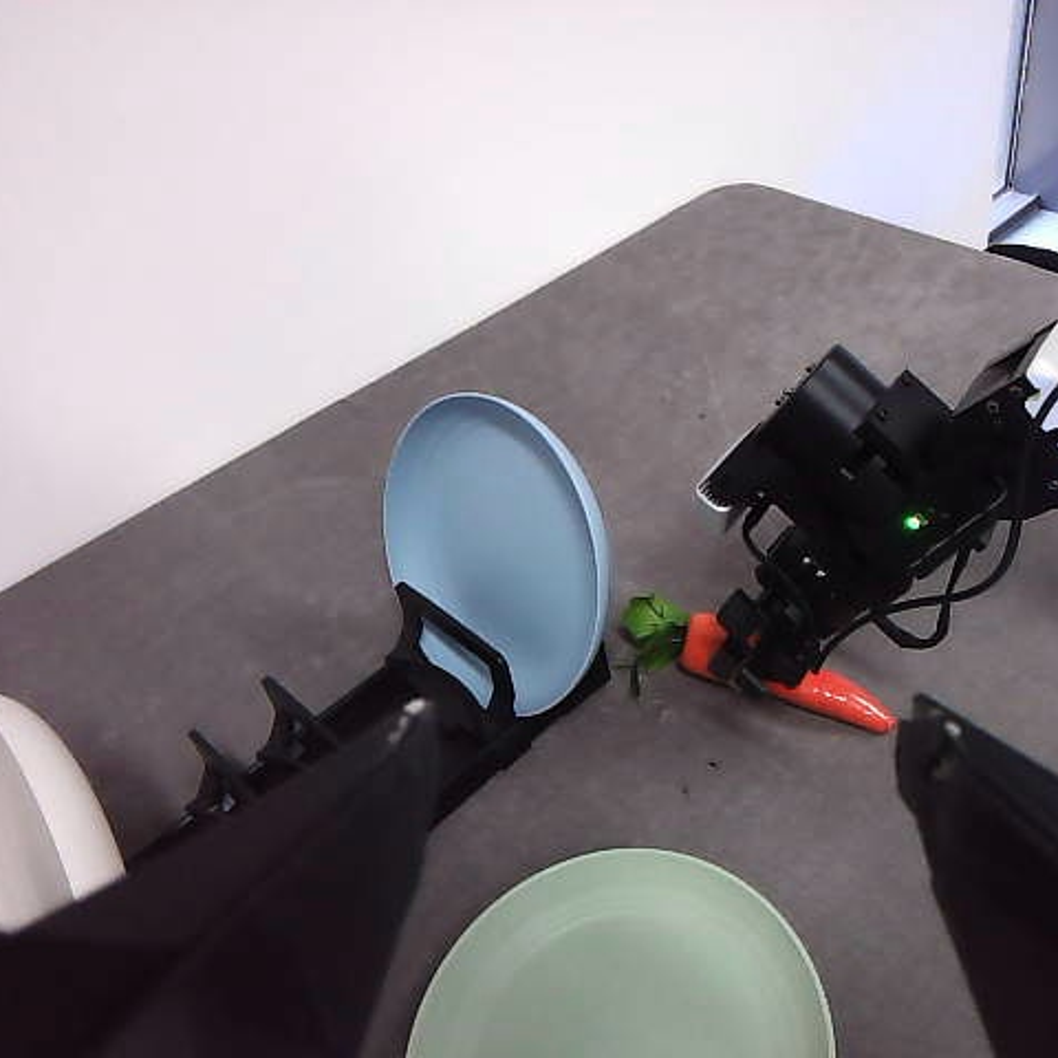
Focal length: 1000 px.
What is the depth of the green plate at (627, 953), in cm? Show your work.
True span ≈ 17.8 cm
Opposite edges: (450, 953), (805, 953)
Span in the image = 805 - 450 = 355 px
Distance = focal length · true span / span in the image = 1000 · 17.8 / 355 = 50.1 cm
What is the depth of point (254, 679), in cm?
67.8
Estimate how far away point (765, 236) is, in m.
1.05
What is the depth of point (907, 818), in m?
0.56
